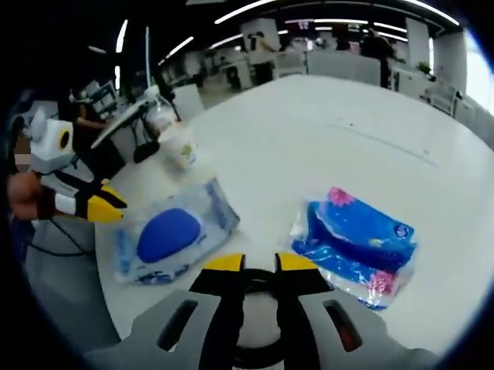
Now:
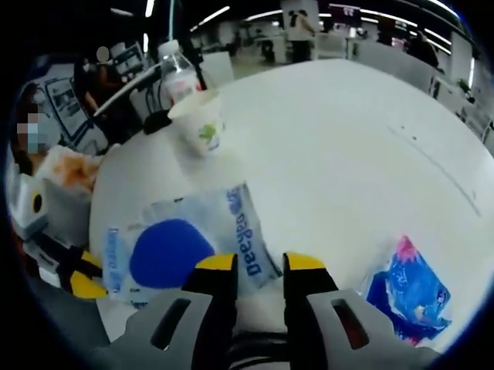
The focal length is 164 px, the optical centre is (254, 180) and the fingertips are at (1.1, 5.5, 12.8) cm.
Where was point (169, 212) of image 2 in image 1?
[165, 206]
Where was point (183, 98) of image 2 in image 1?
[166, 129]
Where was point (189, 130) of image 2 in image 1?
[173, 149]
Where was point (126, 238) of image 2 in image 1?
[132, 232]
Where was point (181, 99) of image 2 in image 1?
[165, 130]
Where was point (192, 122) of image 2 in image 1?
[175, 143]
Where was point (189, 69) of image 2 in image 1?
[167, 107]
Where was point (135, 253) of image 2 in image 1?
[141, 240]
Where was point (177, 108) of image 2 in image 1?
[163, 135]
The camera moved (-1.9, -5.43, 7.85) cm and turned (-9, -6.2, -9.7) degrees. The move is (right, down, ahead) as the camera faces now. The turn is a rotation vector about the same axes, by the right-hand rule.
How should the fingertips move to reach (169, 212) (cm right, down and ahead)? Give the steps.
Match in image 1: (165, 206)
Lens distortion: noticeable, but triangulation still works here
With the camera's turn undone = (165, 206) rotated by (9, 6.2, 9.7) degrees = (186, 166)
Disparity in y = 166 - 212 = -46 px
Pixels from centre = 166 - 180 = -14 px
Depth = (focal length * move down - pixels from centre * move ahead) / disparity = (164 * (-5.43) - (-14) * 7.85) / (-46) = (-890.52 - (-109.9)) / (-46) = -780.62 / (-46) = 17.0 cm
Right of the camera ~ -9.9 cm
Down from the camera ~ 3.7 cm
From the fingertips = (right, down, depth) - fingertips = (-9.9, 3.7, 17.0) - (1.1, 5.5, 12.8) = (-11.0, -1.8, 4.2) cm
Between the fingers? no
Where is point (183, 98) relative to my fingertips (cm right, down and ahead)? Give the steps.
Match in image 1: (166, 129)
Lens distortion: too large to triangulate
Depth ~ 20.6 cm
Right of the camera ~ -10.6 cm
Down from the camera ~ -12.3 cm
From the fingertips = (right, down, depth) - fingertips = (-10.6, -12.3, 20.6) - (1.1, 5.5, 12.8) = (-11.7, -17.8, 7.8) cm
Between the fingers? no
